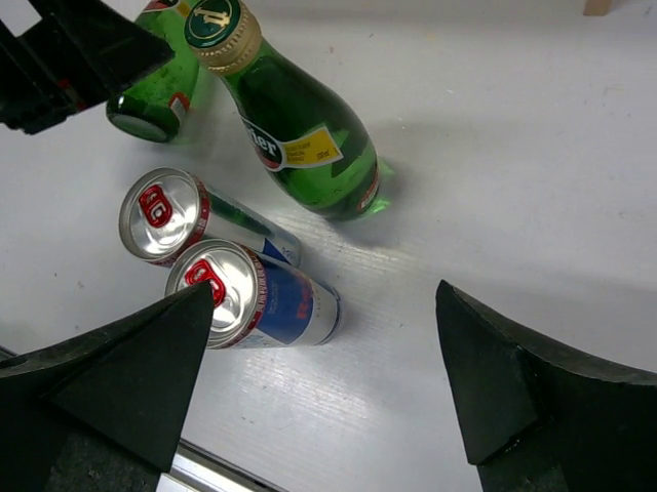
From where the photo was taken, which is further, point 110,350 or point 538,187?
point 538,187

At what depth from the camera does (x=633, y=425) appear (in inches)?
1.99

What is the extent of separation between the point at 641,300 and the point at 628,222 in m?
0.050

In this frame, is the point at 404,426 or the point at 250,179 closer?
the point at 404,426

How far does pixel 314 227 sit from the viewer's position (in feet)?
1.070

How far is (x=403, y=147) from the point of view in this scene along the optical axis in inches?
12.47

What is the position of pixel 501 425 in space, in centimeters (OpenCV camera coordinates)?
(3.6, 4.0, 8.8)

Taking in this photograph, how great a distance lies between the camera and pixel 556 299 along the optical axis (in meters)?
0.261

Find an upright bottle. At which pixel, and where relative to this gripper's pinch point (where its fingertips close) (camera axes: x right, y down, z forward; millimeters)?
(308, 142), offset (-9, -70, 58)

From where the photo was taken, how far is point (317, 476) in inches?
11.20

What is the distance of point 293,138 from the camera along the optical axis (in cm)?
20.2

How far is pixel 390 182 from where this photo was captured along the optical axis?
1.031 feet

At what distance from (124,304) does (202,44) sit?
11.56 inches

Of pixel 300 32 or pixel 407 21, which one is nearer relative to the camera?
pixel 407 21

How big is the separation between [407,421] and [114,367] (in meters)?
0.231

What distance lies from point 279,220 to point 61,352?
25.8 centimetres

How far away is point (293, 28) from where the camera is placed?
0.376 metres

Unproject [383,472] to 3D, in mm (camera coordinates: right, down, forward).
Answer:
(31, 155, 272)
